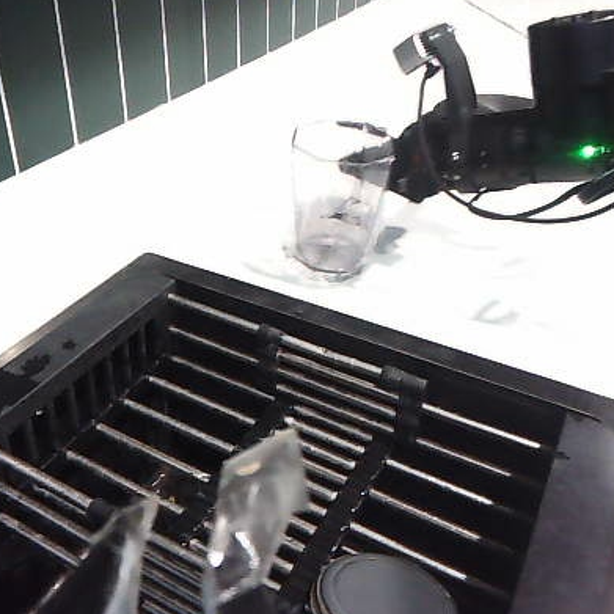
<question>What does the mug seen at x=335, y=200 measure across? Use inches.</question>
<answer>About 2.8in</answer>
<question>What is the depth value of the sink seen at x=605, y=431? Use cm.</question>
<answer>About 43.0cm</answer>
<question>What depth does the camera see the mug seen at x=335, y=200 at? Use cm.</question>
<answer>About 54.2cm</answer>
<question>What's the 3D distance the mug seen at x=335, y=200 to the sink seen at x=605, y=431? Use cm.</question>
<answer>About 23.7cm</answer>
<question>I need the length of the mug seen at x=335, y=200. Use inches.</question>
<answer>About 4.9in</answer>
